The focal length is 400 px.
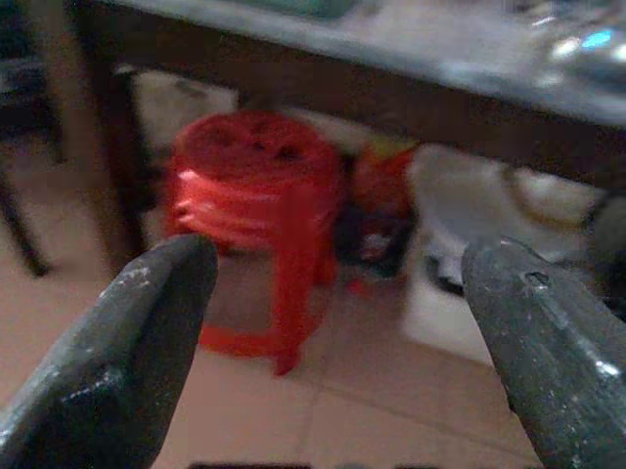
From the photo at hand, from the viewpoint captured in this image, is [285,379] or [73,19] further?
[285,379]

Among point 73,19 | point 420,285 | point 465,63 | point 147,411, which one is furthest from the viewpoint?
point 420,285

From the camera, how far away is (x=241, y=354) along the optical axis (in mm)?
798

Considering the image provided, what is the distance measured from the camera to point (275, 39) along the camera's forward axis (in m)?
0.385

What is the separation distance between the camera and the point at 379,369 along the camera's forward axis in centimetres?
90.7

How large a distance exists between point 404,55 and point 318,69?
85mm

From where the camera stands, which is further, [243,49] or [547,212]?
[547,212]

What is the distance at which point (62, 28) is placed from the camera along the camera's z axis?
0.452 metres

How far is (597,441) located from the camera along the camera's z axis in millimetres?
58

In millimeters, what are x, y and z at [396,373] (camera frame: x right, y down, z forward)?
(183, 321, 906)

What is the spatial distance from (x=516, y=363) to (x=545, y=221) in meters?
0.998

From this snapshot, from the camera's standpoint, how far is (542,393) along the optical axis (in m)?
0.069

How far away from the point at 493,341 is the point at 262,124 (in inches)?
29.36

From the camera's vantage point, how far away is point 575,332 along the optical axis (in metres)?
0.063

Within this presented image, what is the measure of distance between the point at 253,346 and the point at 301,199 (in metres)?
0.343

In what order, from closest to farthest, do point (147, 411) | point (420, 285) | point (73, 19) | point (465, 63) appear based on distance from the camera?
point (147, 411), point (465, 63), point (73, 19), point (420, 285)

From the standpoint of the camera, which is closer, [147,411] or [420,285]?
[147,411]

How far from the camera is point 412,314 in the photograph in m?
0.912

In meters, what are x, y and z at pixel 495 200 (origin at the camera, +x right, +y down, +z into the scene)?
(0.437, -0.082, 0.964)

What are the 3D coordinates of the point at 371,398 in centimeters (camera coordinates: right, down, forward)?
(11.8, 35.7, 85.7)

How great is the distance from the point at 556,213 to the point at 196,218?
82.8 centimetres

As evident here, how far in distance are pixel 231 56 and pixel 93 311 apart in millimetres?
405

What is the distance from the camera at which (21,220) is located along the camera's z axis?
0.803 metres
